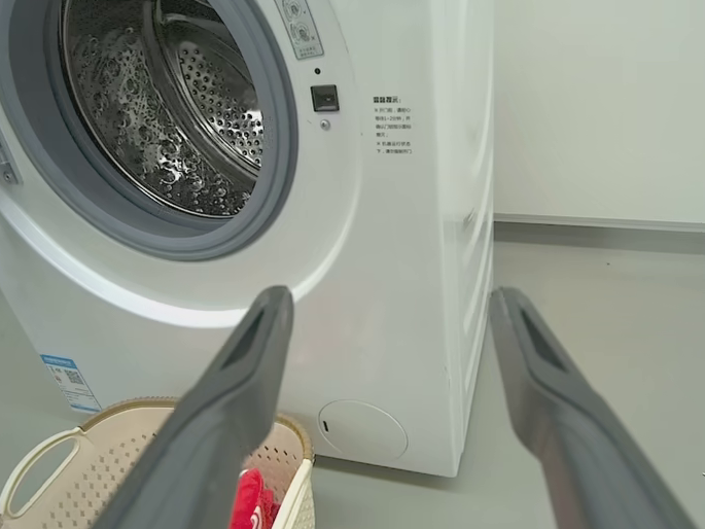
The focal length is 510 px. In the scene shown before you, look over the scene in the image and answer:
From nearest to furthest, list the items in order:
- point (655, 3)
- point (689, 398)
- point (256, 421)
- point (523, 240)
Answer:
point (256, 421) → point (689, 398) → point (655, 3) → point (523, 240)

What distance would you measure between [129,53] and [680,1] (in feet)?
2.78

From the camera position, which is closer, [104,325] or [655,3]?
[104,325]

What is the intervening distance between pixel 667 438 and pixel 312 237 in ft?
1.79

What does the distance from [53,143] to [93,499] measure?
40.8 centimetres

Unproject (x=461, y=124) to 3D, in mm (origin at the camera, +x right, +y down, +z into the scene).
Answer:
(107, -142, 507)

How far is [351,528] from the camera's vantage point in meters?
0.58

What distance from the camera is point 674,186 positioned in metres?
0.93

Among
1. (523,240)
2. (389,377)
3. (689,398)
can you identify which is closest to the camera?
(389,377)

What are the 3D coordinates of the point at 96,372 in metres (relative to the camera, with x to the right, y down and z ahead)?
(-0.356, 0.147, 0.697)

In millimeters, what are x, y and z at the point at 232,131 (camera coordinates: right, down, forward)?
(-206, -228, 871)

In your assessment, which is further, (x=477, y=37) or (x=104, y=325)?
(x=104, y=325)

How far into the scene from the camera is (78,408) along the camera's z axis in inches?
30.16

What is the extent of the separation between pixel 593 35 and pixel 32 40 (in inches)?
32.06

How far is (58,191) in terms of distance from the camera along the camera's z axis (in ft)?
1.88

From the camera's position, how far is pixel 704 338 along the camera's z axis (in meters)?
0.80

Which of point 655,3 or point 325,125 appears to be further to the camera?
point 655,3

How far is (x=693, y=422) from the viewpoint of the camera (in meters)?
0.66

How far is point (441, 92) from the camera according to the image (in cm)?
39.1

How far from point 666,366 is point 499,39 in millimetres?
616

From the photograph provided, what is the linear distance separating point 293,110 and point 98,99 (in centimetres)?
34.6

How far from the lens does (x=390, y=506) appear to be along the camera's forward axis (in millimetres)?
600

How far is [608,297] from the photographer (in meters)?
0.92
